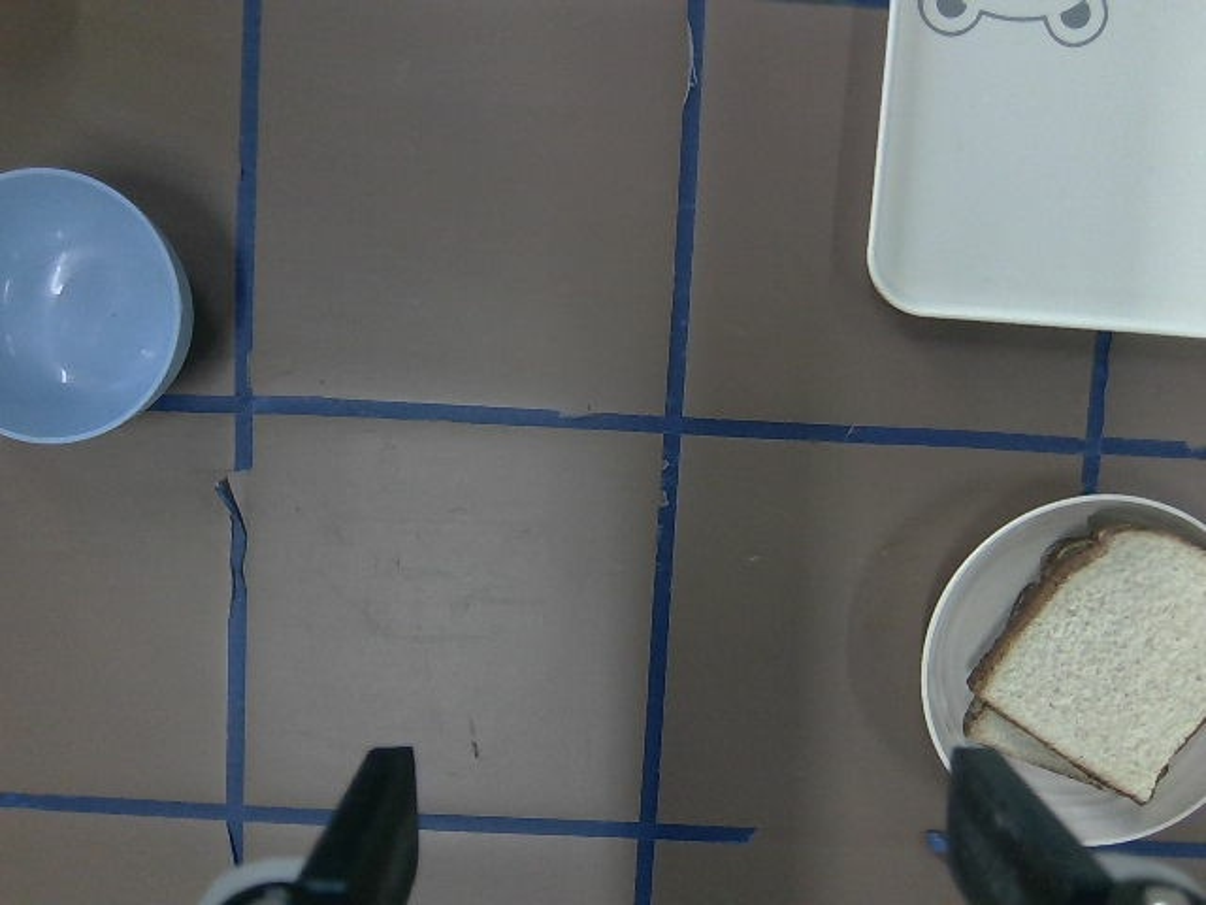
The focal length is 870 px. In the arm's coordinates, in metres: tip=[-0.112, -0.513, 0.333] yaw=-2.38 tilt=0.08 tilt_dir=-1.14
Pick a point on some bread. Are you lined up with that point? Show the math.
Bread: pixel (1095, 668)
Spot straight below the gripper: (619, 535)
Error right in the image ≈ 0.254 m
Error up in the image ≈ -0.075 m
Image right, in the arm's axes = (cos(yaw), sin(yaw)) = (cos(-2.38), sin(-2.38)) = (-0.724, -0.690)
Image up, in the arm's axes = (-sin(yaw), cos(yaw)) = (0.690, -0.724)
Move = error right * image right + error up * image up = 0.254 * (-0.724, -0.690) + (-0.075) * (0.690, -0.724) = (-0.236, -0.121) m
Goal = tip + move = (-0.112, -0.513) + (-0.236, -0.121) = (-0.348, -0.634) m
Length of the move = sqrt((-0.236)^2 + (-0.121)^2) = 0.265 m
Lined up (within 0.02 m)? 0.265 >= 0.02, so no
